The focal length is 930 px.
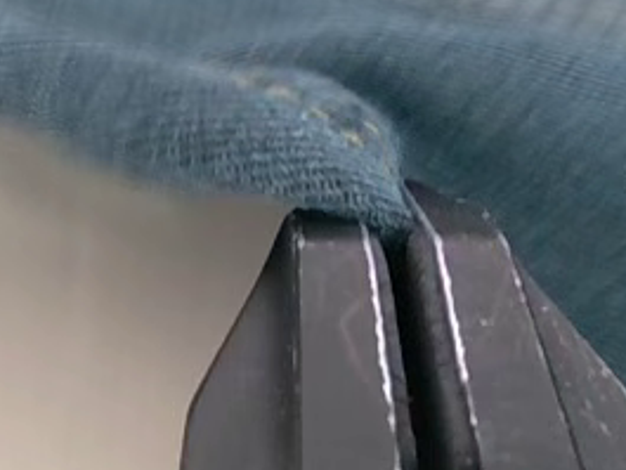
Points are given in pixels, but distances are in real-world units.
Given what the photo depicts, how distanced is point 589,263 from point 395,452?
0.051 m

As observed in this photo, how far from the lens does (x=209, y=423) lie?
0.064 m

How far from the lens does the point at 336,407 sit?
0.063 metres

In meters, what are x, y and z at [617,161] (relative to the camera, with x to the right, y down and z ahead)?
(0.034, -0.008, 0.107)

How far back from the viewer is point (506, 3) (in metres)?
0.125

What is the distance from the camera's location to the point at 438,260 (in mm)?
73

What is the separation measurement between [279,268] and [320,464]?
0.061ft

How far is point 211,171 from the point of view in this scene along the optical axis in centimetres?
8.1

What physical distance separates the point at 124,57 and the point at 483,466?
0.179 feet

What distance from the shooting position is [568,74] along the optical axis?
113mm

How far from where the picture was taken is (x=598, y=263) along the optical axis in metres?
0.105

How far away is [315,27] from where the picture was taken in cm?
11.9

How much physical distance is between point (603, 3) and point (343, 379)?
8.4 cm

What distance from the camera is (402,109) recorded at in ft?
0.356

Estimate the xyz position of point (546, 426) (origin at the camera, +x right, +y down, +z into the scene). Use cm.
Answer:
(1.6, 1.3, 6.4)

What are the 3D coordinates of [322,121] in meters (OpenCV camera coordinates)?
(0.001, -0.010, 0.083)
